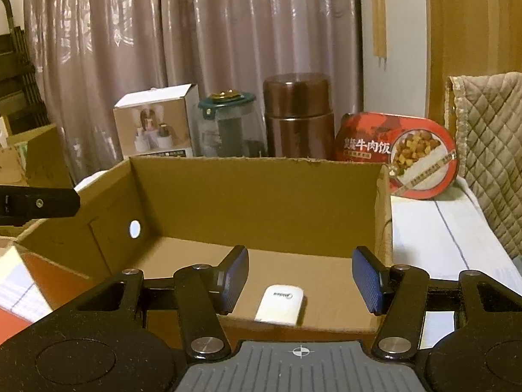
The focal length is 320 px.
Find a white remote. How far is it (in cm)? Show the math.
Pixel: (280, 304)
Edges: (260, 301), (303, 308)
Size in the image = √((303 − 260)² + (308 − 301)²) = 44 px
Real size ≈ 4.4 cm
Depth = focal length × real size ÷ size in the image = 320 × 4.4 ÷ 44 = 32.0 cm
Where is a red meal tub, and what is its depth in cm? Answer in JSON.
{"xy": [399, 154], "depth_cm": 49.1}
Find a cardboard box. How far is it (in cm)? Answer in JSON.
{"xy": [258, 197], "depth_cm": 36.7}
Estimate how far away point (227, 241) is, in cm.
40.8
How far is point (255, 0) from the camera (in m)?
1.21
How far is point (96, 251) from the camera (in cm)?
32.3
